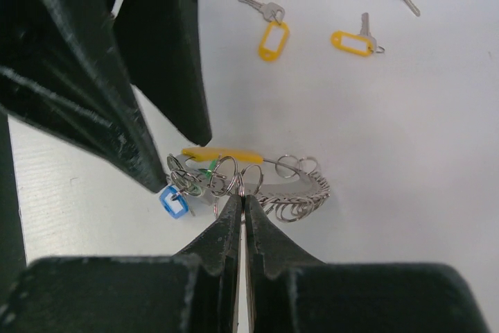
Find the depth of the orange-tagged key at [275, 37]. Give it in centimeters. Tell me briefly.

Maybe 30.7 cm.

Is the orange-tagged key at [275, 37] leftward or rightward of the gripper? Tell me briefly.

Right for the orange-tagged key at [275, 37].

